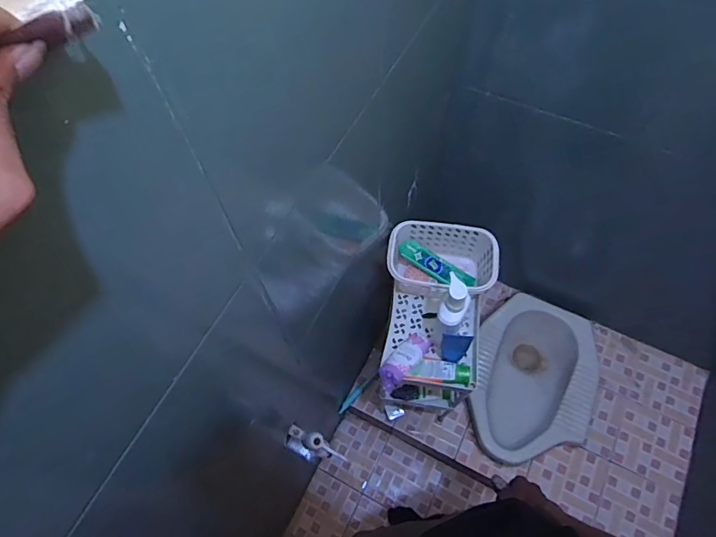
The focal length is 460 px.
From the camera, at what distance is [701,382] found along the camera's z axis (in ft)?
4.817

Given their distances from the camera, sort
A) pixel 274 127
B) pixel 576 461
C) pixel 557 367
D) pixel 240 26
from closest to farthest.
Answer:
pixel 240 26
pixel 274 127
pixel 576 461
pixel 557 367

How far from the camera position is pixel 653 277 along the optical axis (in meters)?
1.410

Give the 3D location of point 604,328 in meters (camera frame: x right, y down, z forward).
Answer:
(0.837, 0.205, 1.573)

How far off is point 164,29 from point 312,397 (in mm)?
1129

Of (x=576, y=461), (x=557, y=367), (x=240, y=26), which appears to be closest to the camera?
(x=240, y=26)

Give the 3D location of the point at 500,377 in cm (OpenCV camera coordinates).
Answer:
(46.4, 35.5, 151.0)

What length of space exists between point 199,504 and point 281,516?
33.9 cm

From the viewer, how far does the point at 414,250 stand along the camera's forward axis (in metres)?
1.074

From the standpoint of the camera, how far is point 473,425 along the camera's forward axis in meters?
1.421

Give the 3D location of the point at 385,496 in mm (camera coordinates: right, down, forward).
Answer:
(91, 749, 1521)

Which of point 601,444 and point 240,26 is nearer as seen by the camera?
point 240,26

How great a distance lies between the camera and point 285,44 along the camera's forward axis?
38.46 inches

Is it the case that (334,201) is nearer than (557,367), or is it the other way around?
(334,201)

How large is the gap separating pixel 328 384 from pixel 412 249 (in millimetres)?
645

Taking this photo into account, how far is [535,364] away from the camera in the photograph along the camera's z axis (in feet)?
5.510

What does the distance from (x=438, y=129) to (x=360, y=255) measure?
0.353 m

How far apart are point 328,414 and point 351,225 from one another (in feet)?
2.470

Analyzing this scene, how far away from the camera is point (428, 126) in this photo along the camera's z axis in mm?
1088

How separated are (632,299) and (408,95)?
40.89 inches

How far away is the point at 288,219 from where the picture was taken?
1.102 m

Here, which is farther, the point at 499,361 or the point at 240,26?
the point at 499,361

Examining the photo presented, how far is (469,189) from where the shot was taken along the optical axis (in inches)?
61.23
